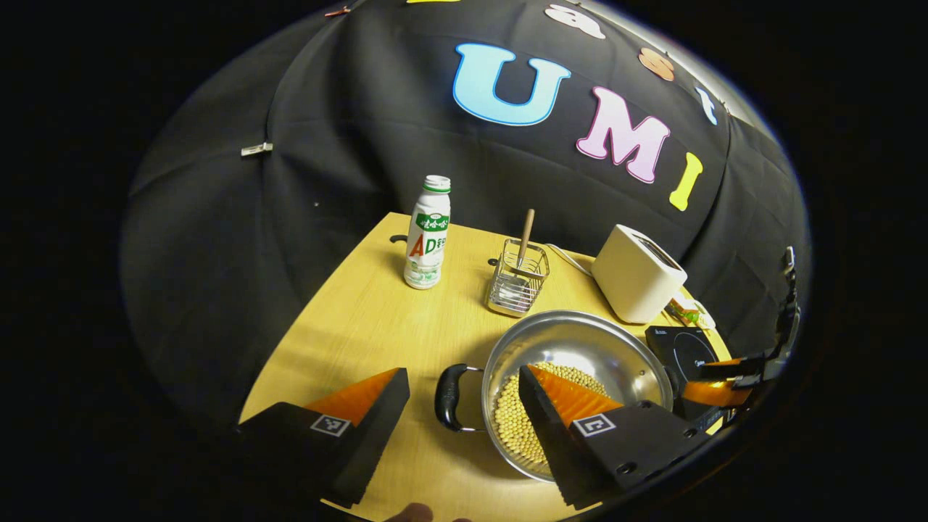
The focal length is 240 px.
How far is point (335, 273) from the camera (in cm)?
34.7
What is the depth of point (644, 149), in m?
0.526
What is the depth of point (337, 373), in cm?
20.9
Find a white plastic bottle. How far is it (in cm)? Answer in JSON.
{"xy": [428, 235], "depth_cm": 31.9}
